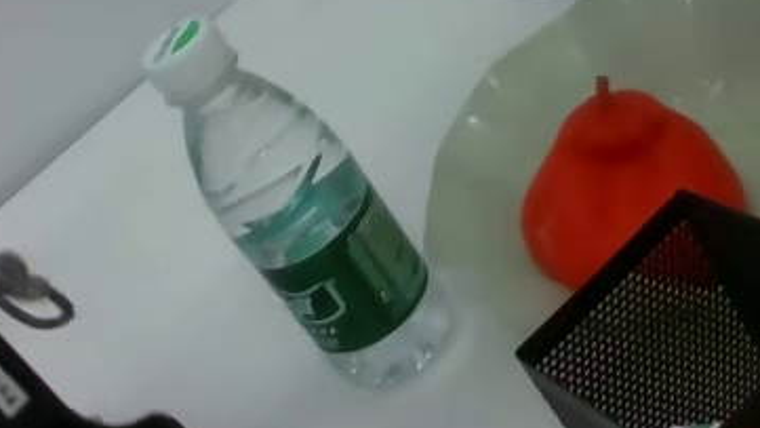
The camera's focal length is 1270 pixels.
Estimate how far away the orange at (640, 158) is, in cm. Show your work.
Real size ≈ 7.8 cm
Edges: (523, 214), (704, 128)
Size in pixels = √((704 - 523)² + (214 - 128)²) = 200 px
Depth = focal length × real size / size in pixels = 1270 × 7.8 / 200 = 49.5 cm
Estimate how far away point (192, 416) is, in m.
0.607
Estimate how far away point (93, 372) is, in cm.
68.3
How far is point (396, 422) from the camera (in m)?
0.530
